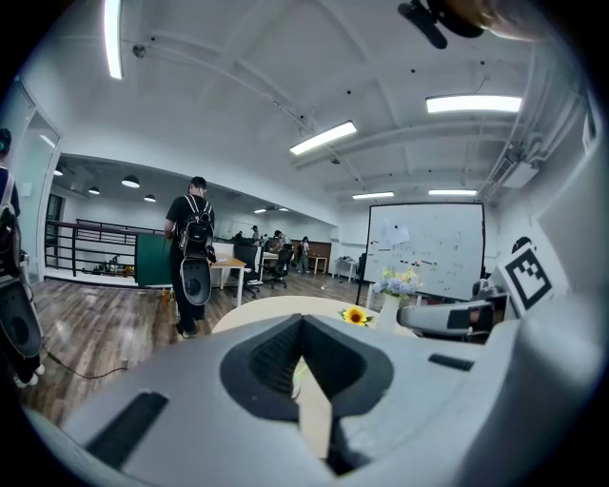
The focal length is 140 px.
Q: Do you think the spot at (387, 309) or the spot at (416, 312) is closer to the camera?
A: The spot at (416, 312) is in front.
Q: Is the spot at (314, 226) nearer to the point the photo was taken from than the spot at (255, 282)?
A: no
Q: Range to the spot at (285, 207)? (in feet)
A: I'd estimate 12.3 ft.
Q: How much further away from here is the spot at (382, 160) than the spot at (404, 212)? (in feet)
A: 5.4 ft more distance.
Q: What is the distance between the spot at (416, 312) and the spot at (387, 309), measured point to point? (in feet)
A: About 1.7 ft apart.
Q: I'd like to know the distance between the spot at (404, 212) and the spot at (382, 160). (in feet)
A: Around 8.2 ft, point to point.
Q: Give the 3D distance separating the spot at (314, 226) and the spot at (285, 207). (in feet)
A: They're about 6.9 ft apart.
